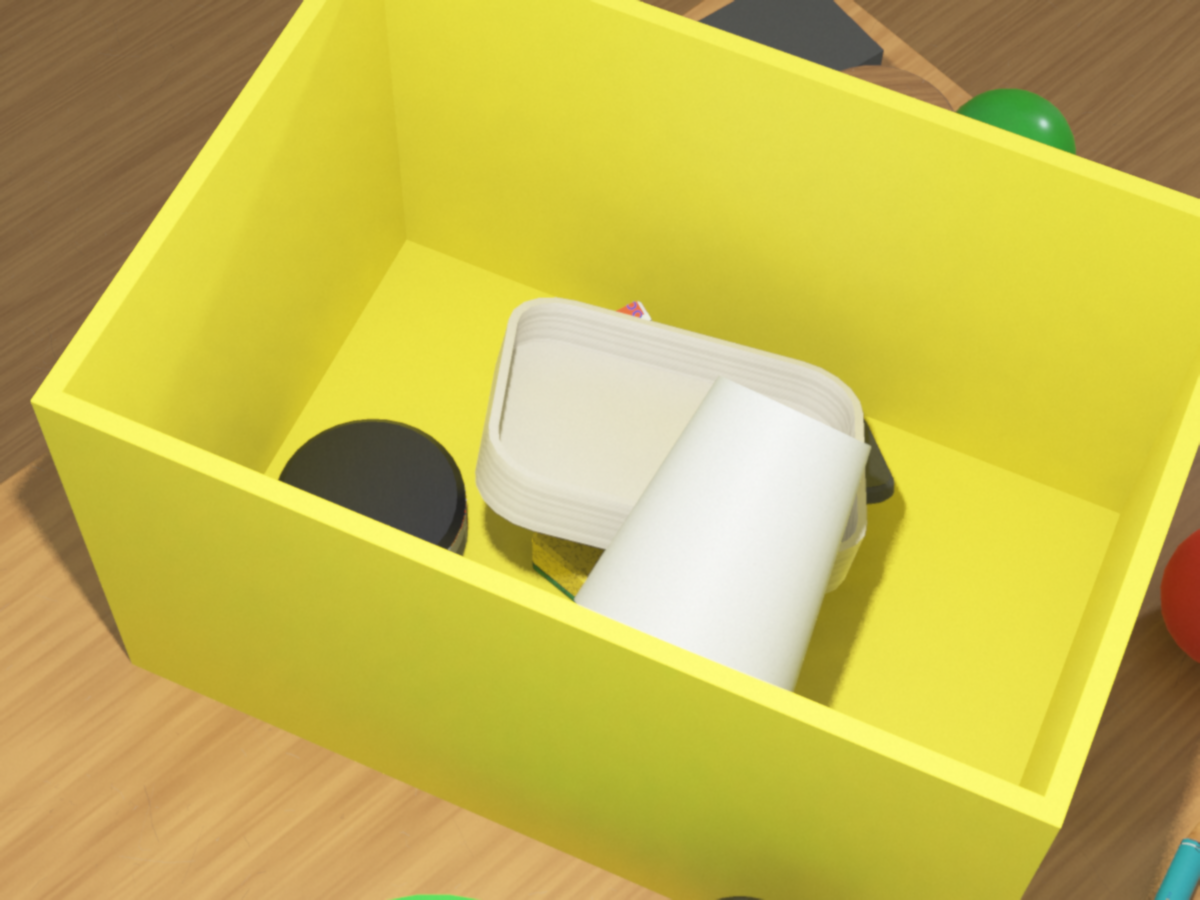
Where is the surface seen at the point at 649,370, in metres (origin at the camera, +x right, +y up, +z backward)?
(0.022, 0.035, -0.965)

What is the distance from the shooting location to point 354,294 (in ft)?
3.40

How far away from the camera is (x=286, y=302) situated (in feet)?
3.14

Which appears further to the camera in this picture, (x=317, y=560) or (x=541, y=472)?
(x=541, y=472)

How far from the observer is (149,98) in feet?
6.70

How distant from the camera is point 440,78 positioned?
96.0cm

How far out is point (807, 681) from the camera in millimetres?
966

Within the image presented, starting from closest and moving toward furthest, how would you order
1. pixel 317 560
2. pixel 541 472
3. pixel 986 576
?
pixel 317 560
pixel 541 472
pixel 986 576

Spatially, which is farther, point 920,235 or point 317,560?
point 920,235

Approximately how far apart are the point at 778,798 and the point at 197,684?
0.29 metres

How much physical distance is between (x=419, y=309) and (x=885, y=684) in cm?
28.7

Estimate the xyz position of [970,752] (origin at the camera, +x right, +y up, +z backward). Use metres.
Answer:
(0.159, -0.130, -0.951)

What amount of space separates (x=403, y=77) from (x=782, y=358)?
0.21 metres

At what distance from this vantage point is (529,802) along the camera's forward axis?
35.25 inches

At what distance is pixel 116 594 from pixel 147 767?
0.09 meters

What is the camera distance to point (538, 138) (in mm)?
966

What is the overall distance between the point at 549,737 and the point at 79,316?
1195mm

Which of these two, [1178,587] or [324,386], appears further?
[324,386]

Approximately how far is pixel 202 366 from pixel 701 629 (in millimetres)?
241

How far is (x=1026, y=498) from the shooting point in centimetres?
101.5

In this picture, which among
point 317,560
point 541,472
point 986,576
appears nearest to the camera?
point 317,560

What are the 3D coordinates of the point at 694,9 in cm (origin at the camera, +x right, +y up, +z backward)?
(5.0, 23.2, -116.3)

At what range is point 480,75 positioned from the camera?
0.95 m
